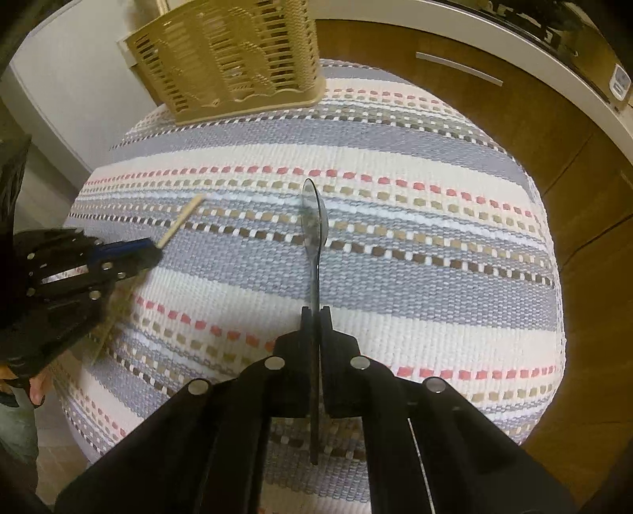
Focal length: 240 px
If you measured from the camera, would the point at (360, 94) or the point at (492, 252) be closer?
the point at (492, 252)
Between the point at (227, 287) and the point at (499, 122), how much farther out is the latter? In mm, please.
approximately 129 millimeters
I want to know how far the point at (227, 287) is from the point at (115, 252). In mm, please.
approximately 87 millimeters
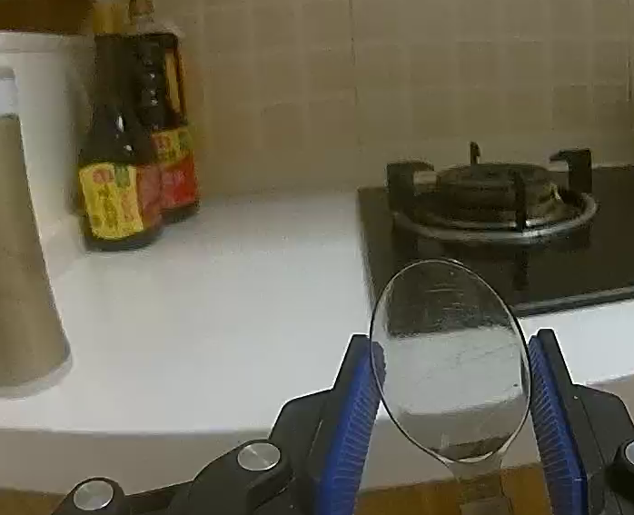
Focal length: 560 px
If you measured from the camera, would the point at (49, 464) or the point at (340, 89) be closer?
the point at (49, 464)
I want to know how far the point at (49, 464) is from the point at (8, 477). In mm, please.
approximately 45 millimeters
